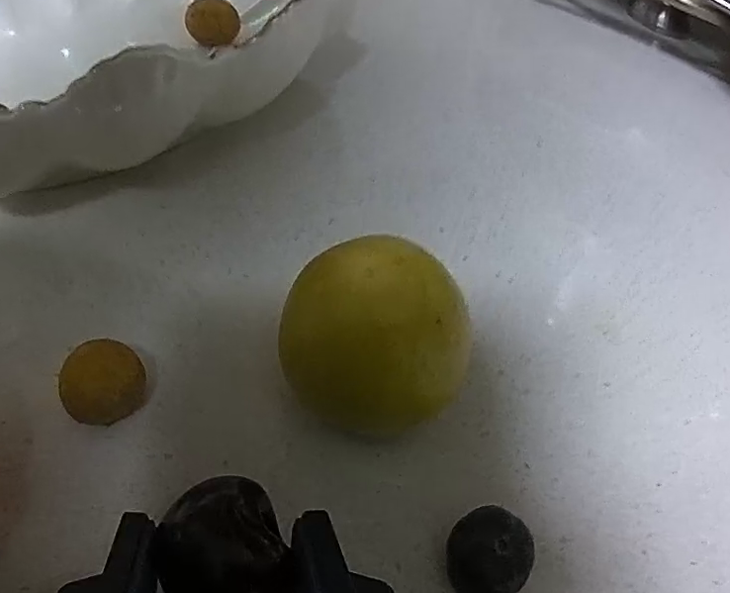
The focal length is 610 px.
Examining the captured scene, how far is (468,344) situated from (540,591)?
0.063m

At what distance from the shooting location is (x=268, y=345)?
17.2 centimetres

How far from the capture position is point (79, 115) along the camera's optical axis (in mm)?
155

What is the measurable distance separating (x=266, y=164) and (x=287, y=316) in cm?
10.2

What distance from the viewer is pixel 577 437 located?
0.536 ft

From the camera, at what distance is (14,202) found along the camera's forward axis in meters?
0.206

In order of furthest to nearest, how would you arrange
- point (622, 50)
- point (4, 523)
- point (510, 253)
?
point (622, 50) → point (510, 253) → point (4, 523)

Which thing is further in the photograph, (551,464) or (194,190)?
(194,190)

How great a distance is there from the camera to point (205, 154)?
9.14 inches

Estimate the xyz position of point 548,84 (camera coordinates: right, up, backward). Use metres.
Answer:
(0.103, 0.114, -0.306)

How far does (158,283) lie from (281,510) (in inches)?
3.33

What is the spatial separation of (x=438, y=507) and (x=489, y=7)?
13.65 inches

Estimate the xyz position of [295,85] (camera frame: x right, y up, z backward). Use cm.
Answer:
(-2.9, 10.0, -27.5)

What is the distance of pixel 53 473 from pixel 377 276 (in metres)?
0.096

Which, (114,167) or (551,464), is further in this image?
(114,167)

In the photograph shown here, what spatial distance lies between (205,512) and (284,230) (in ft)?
0.389

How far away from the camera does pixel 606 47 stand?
0.363 m

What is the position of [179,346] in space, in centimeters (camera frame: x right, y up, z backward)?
(-5.3, -1.4, -16.8)

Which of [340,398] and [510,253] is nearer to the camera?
[340,398]

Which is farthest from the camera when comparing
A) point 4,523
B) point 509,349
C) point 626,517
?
point 509,349

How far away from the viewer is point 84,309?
174 mm

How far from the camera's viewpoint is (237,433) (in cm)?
15.2

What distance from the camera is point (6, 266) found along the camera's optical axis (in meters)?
0.183
